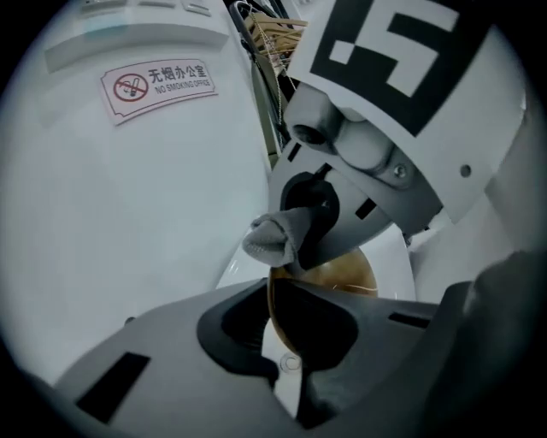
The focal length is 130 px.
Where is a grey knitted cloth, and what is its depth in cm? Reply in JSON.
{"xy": [274, 240], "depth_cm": 9.3}
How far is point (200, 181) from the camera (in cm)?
25.4
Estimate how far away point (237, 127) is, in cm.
32.7
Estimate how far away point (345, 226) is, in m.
0.092
